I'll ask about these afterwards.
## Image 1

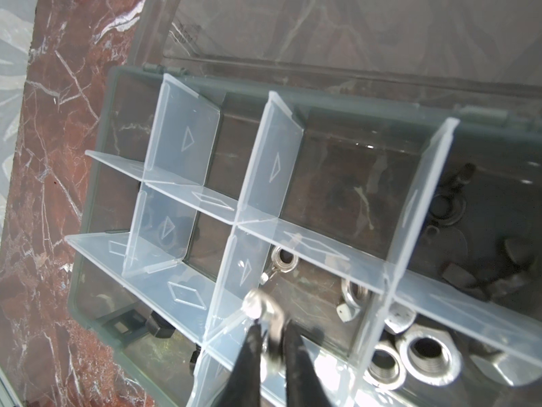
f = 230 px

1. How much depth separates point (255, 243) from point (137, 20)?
10 cm
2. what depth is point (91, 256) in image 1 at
17 cm
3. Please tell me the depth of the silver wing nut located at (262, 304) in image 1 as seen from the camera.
10 cm
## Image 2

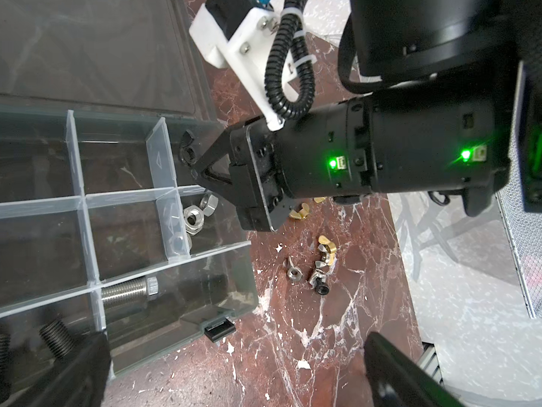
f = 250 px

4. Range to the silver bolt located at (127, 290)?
21 cm
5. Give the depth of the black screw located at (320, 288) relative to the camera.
42 cm
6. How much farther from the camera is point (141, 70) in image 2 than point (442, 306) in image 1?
18 cm
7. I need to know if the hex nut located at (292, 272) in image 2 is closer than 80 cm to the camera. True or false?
true
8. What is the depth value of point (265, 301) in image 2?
34 cm
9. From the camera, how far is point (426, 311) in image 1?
8 cm
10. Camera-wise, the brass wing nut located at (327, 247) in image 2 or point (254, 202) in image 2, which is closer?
point (254, 202) in image 2
